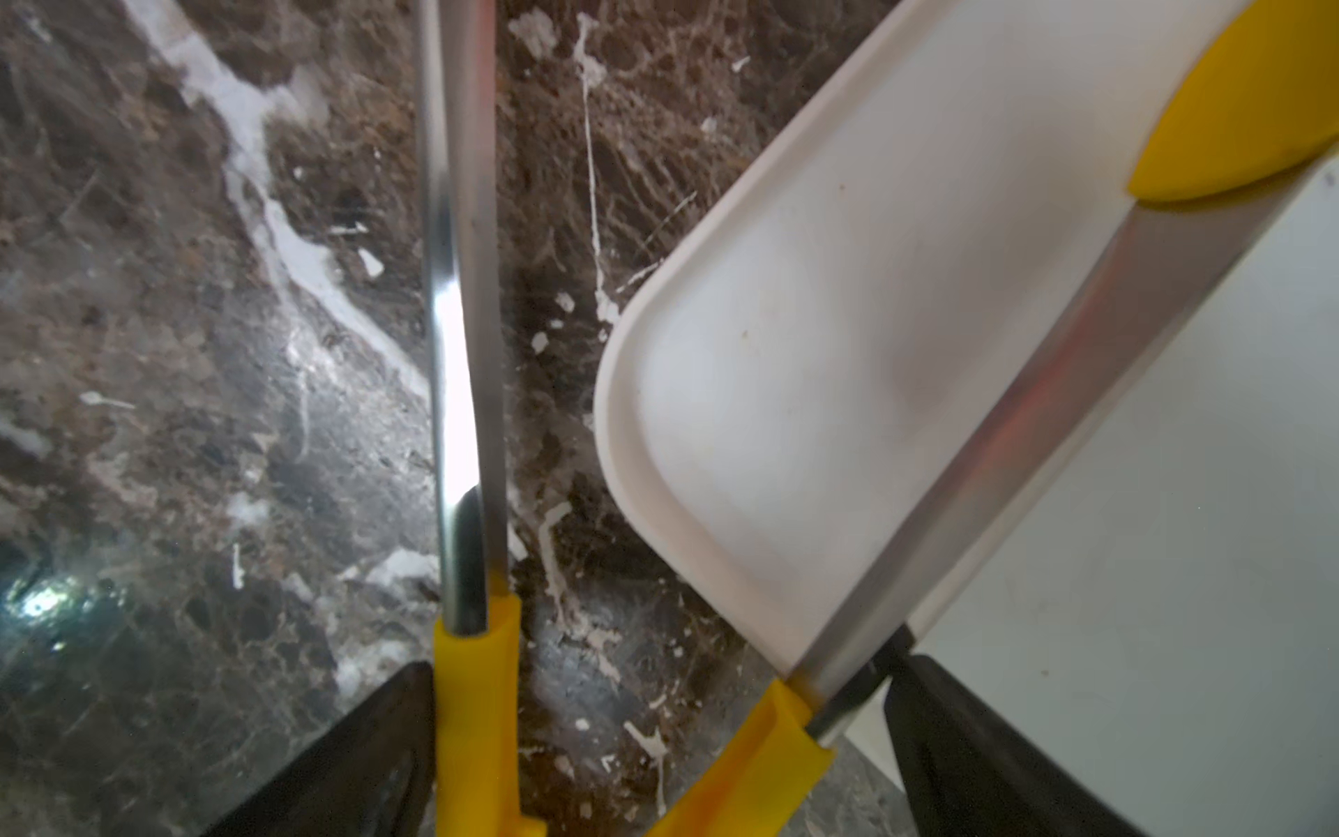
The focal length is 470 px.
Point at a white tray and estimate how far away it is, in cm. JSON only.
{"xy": [834, 326], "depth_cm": 11.2}
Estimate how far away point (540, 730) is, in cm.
12.1
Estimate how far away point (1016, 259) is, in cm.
11.4
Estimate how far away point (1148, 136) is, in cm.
11.3
